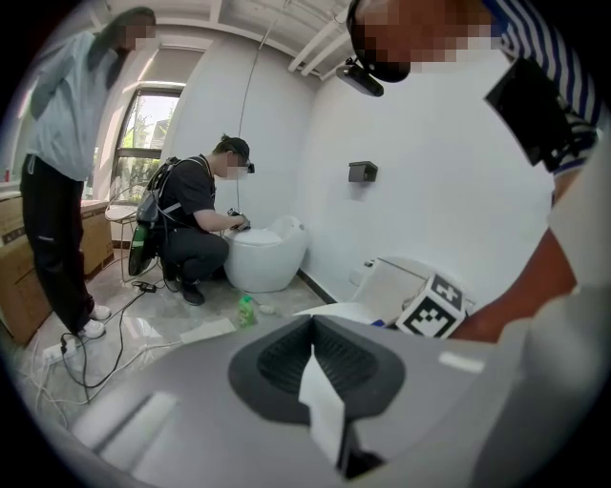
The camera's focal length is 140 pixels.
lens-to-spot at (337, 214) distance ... 116.1 cm.
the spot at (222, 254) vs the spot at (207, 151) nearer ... The spot at (222, 254).
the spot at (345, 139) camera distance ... 109.8 cm.
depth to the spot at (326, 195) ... 128.2 cm.
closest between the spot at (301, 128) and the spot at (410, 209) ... The spot at (410, 209).
